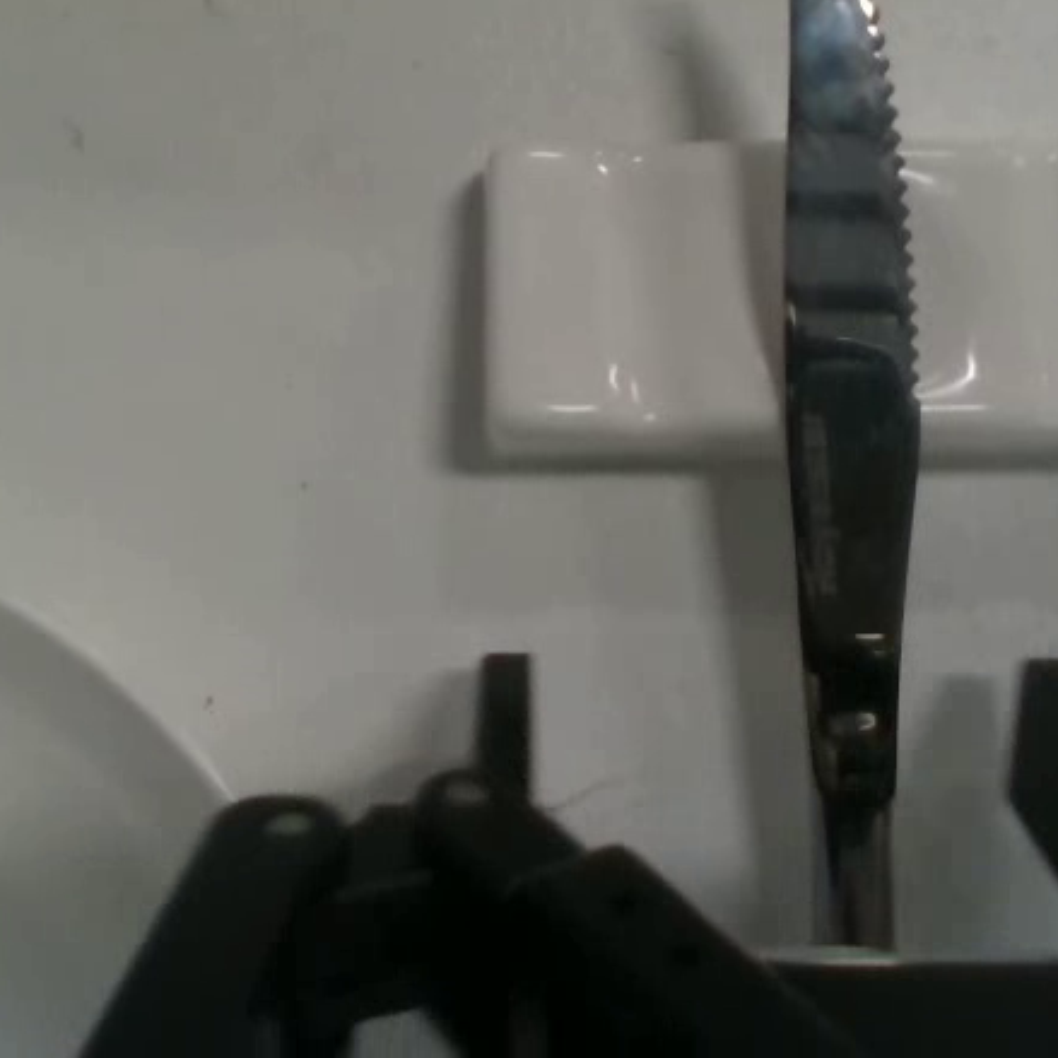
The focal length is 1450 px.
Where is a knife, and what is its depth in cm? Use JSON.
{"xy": [854, 413], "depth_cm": 19.4}
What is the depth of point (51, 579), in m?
0.206
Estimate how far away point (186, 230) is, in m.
0.212
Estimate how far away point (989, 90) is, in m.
0.221
